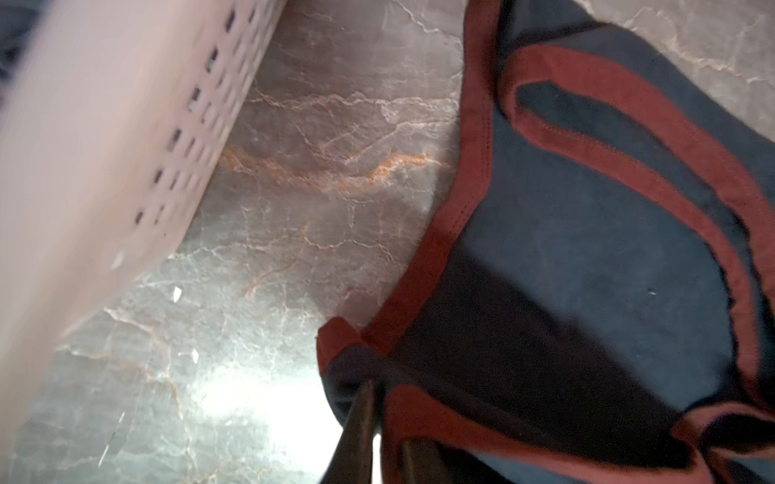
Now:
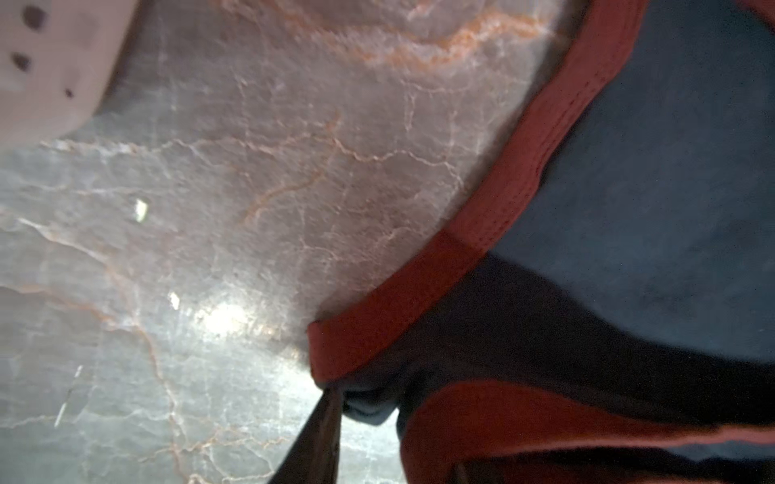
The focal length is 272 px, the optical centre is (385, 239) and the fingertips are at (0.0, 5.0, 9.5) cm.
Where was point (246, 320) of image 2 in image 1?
[245, 367]
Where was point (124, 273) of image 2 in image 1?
[161, 339]
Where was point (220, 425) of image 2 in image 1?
[224, 457]
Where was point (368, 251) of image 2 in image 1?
[331, 308]
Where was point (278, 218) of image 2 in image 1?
[268, 291]
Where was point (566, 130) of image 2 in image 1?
[462, 228]
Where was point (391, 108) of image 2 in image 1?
[339, 215]
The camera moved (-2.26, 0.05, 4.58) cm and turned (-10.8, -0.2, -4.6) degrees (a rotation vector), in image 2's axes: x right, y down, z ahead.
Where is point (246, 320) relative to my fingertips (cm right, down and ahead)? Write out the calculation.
Match in image 1: (245, 367)
Lens distortion: small, but non-square pixels can throw off triangulation
Estimated depth ≈ 9.6 cm
Right of the camera ≈ -4.9 cm
Down from the camera ≈ 2.7 cm
Offset = (right, down, depth) - fingertips = (-4.9, 2.7, 9.6) - (0.0, 5.0, 9.5) = (-4.9, -2.3, 0.1) cm
Between the fingers? no
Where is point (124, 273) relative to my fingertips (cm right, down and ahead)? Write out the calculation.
Match in image 1: (161, 339)
Lens distortion: small
Without the rotation = (161, 339) rotated by (10.8, 0.2, 4.6) degrees = (167, 267)
Disparity in x = 167 - 124 = 43 px
Pixels from centre = 167 - 385 = -218 px
Depth = (focal length × move right - pixels from centre × move ahead) / disparity = (272 × (-2.26) - (-218) × 4.58) / 43 = (-614.72 - (-998.44)) / 43 = 383.72 / 43 = 8.9 cm
Right of the camera = (x - centre x) × depth / focal length = (124 - 385) × 8.9 / 272 = -8.5 cm
Down from the camera = (y - centre y) × depth / focal length = (273 - 239) × 8.9 / 272 = 1.1 cm
Offset = (right, down, depth) - fingertips = (-8.5, 1.1, 8.9) - (0.0, 5.0, 9.5) = (-8.5, -3.9, -0.6) cm
Between the fingers? no
